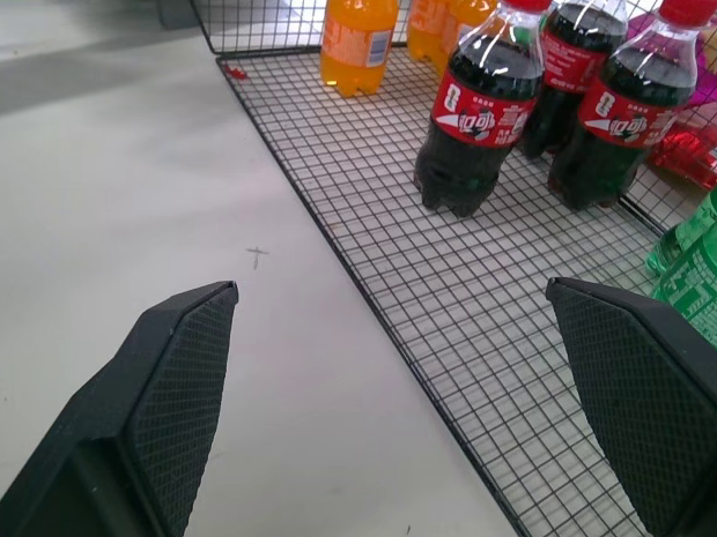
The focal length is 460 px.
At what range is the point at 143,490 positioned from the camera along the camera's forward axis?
6.0 cm

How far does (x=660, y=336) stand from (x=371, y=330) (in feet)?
0.653

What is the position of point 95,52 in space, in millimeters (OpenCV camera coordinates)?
(-236, -194, 400)

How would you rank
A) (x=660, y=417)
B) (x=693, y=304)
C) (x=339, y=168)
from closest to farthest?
(x=660, y=417), (x=693, y=304), (x=339, y=168)

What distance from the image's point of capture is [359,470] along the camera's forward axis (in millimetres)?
209

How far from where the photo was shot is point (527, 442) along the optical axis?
23.5 centimetres

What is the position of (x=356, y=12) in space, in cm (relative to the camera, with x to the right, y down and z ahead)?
(-0.1, -20.9, 36.8)

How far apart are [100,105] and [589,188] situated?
1.284 ft

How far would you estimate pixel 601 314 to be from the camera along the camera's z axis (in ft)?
0.269

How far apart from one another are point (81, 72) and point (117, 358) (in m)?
0.411

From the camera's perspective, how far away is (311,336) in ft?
0.824

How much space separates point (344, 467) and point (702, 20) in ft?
1.082

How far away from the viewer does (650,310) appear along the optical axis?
0.075m

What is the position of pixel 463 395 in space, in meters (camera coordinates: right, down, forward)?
(0.057, 0.069, 0.245)

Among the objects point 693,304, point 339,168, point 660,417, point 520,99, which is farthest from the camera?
point 339,168

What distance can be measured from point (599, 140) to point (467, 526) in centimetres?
27.3

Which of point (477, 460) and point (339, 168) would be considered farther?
point (339, 168)

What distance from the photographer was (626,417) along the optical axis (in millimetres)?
74

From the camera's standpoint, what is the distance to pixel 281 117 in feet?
1.270

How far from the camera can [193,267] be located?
0.875 feet

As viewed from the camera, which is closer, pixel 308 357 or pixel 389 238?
pixel 308 357

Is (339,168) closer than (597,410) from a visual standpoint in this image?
No

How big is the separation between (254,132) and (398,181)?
0.404 feet
